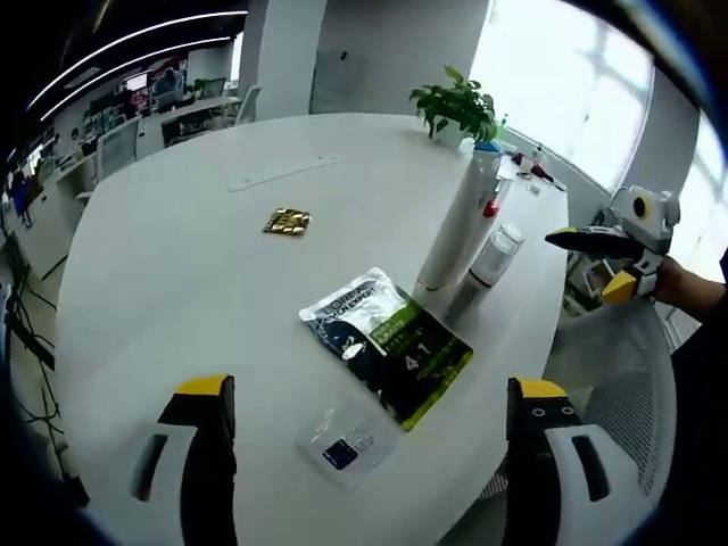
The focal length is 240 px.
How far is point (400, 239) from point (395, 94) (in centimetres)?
276.1

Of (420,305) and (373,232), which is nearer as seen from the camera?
(420,305)

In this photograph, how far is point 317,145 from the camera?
622 millimetres

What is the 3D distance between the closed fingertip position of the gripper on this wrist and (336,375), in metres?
0.100

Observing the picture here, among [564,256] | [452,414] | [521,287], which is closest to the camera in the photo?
[452,414]

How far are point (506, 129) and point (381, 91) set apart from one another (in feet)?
5.007

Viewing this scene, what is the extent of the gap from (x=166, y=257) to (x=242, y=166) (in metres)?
0.314

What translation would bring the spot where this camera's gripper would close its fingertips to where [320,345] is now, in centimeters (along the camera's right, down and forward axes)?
(-4.5, 2.0, 10.4)

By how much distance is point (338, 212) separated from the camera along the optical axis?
0.389 meters

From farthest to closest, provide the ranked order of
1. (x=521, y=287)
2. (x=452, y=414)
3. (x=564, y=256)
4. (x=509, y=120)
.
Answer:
(x=509, y=120) > (x=564, y=256) > (x=521, y=287) > (x=452, y=414)

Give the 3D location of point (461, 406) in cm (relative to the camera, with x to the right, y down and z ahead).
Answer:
(9.3, 13.4, 20.2)

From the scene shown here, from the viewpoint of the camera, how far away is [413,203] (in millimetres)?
454

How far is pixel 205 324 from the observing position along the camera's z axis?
21.4 cm

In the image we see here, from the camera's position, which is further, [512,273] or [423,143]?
[423,143]

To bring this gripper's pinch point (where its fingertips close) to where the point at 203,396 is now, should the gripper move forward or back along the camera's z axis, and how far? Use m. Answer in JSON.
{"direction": "back", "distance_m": 0.052}

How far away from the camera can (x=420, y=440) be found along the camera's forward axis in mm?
176

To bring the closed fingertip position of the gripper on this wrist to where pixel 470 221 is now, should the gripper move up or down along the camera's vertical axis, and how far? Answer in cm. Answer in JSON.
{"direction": "up", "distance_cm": 9.6}

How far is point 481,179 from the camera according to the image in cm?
16.3

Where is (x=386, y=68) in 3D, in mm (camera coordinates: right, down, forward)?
(207, -2409, 2073)

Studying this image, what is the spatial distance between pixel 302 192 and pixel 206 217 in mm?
181

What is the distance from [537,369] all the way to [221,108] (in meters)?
3.471

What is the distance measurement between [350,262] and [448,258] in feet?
0.437

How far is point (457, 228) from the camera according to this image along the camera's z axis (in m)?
0.198

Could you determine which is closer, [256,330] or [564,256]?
[256,330]

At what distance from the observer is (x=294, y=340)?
0.226 metres

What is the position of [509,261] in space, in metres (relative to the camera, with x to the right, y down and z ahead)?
(0.127, -0.011, 0.192)

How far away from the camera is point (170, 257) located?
0.262 m
